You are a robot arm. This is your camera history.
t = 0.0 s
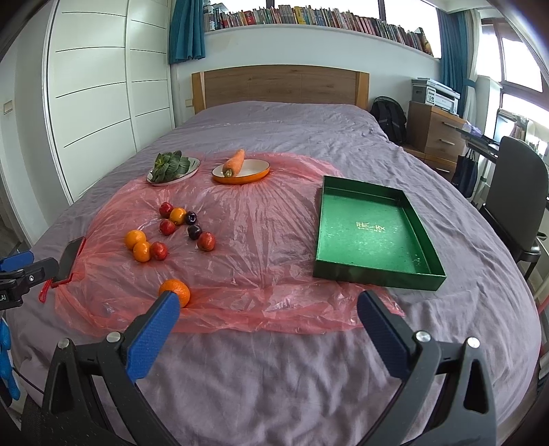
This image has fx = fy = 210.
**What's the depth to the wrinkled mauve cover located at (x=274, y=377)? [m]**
Roughly 0.188 meters

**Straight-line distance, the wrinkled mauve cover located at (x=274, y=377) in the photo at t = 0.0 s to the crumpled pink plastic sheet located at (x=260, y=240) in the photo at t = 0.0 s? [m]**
Roughly 0.221 meters

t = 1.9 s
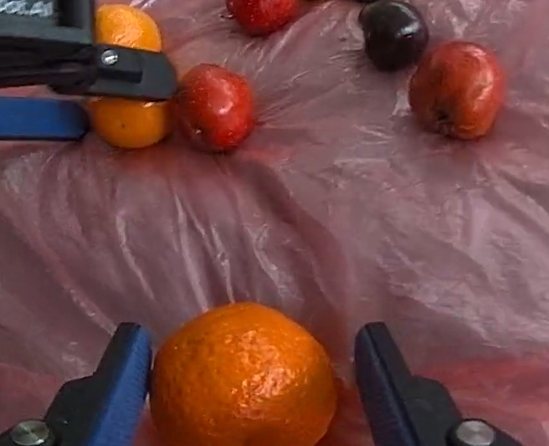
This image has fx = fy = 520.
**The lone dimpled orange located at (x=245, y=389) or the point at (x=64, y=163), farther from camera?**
The point at (x=64, y=163)

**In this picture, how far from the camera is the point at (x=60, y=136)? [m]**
Roughly 0.198 meters

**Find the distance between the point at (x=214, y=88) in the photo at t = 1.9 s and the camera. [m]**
Roughly 0.180 meters

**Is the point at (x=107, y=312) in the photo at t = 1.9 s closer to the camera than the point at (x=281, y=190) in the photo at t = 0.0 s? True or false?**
True

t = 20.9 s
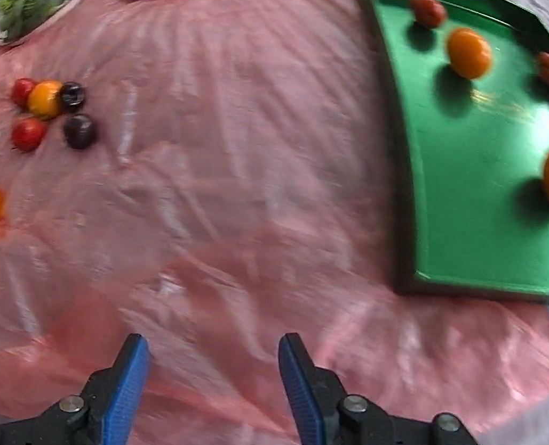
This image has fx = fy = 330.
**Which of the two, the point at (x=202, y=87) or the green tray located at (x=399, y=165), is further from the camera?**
The point at (x=202, y=87)

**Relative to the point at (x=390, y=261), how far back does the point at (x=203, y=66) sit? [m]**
Roughly 0.057 meters

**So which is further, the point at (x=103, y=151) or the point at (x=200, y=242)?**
The point at (x=103, y=151)

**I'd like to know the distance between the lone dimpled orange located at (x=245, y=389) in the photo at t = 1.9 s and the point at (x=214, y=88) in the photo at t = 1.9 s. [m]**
Roughly 0.115 meters

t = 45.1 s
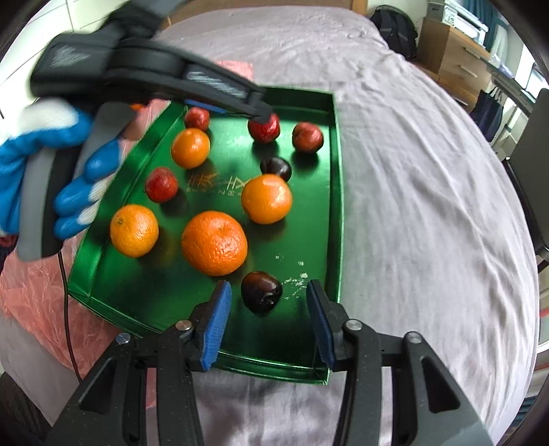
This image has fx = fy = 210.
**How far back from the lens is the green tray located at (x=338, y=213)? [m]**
Roughly 0.145 meters

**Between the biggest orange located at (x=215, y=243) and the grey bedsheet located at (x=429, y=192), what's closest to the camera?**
The biggest orange

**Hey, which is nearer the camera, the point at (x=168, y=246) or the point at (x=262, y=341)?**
The point at (x=262, y=341)

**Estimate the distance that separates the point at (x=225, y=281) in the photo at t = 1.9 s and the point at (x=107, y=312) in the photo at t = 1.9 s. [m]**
Roughly 0.037 meters

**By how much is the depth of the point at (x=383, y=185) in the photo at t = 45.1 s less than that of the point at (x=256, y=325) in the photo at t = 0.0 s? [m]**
0.050 meters

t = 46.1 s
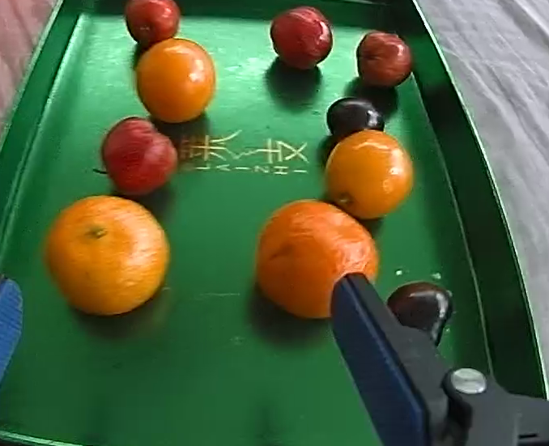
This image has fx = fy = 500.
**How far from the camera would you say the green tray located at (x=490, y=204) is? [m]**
Roughly 0.208 meters

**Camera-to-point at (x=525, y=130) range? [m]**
Roughly 0.264 meters

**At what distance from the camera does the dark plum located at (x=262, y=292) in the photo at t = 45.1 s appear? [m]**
Roughly 0.124 meters

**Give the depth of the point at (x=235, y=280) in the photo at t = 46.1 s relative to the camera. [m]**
Roughly 0.201 meters

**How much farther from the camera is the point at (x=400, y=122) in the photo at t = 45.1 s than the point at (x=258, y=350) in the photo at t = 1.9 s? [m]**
0.122 meters

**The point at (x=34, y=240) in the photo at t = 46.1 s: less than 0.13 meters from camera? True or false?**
False

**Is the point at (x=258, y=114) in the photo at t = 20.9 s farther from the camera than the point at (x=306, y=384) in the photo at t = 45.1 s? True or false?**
True

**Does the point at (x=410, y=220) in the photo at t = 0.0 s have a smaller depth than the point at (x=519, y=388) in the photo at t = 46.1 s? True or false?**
False

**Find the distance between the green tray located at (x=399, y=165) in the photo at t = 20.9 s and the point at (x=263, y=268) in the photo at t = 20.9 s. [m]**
Roughly 0.094 meters

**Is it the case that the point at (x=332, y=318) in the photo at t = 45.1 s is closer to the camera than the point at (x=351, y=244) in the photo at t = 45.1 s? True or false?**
True

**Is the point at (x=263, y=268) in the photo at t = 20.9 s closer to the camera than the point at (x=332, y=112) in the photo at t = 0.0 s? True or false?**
True

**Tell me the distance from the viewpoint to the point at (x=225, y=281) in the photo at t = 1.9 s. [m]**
Roughly 0.145 meters

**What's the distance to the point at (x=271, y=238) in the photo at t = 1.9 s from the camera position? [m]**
Roughly 0.150 meters

